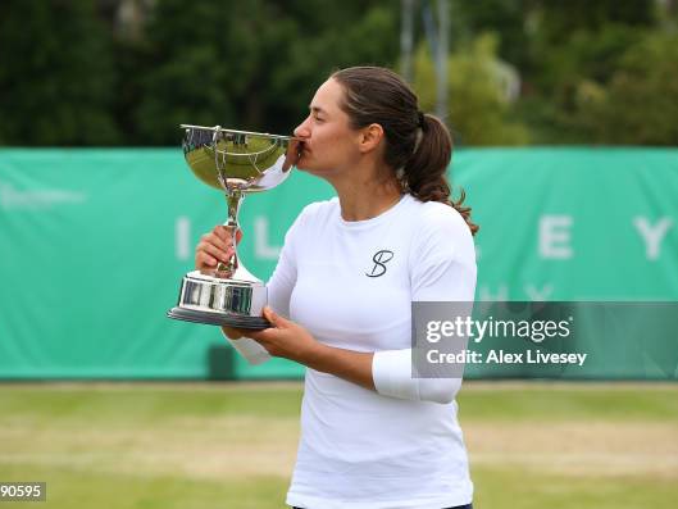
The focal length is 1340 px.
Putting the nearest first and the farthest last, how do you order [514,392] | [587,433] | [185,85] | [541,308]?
1. [541,308]
2. [587,433]
3. [514,392]
4. [185,85]

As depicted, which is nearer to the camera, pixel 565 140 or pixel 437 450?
pixel 437 450

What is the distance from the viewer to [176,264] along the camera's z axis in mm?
11369

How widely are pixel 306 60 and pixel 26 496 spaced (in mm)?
37758

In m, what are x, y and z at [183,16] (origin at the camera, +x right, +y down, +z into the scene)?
(-5.09, -7.82, 44.10)

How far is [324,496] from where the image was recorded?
10.0ft

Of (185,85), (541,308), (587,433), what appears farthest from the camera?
(185,85)

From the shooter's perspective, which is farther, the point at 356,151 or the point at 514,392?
the point at 514,392

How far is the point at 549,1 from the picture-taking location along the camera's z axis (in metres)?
56.0

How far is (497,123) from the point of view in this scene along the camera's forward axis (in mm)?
30995

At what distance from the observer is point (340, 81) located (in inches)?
123

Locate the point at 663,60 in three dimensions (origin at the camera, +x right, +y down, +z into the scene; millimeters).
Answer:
(8948, -5341, 37081)

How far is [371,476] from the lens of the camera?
3.02 metres

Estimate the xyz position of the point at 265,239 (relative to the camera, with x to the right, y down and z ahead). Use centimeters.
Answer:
(-61, -13, 1131)

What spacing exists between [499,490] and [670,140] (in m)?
27.1

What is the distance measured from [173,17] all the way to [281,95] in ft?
14.5

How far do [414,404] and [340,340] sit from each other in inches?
8.7

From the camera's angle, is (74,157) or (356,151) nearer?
(356,151)

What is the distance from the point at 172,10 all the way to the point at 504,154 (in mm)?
34557

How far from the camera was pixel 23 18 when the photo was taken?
129 feet

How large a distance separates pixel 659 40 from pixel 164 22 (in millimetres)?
16083

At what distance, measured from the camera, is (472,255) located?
2996 millimetres

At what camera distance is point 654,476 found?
7915 millimetres
